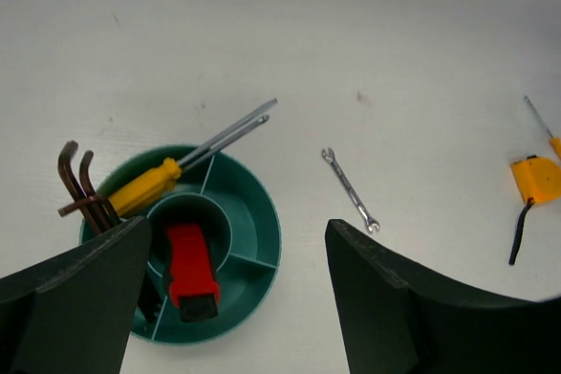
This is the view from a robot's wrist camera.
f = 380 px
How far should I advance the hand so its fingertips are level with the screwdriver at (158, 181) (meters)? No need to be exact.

Roughly 0.10 meters.

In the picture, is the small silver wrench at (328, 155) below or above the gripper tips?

The small silver wrench at (328, 155) appears above the gripper tips in the picture.

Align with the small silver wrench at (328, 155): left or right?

Right, that's it.

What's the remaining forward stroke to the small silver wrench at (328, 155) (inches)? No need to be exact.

Approx. 8 inches.

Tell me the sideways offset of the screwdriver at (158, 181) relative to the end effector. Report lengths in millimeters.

Looks like 66 millimeters to the left.

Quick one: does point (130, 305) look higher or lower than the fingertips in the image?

Point (130, 305) is lower in the image.

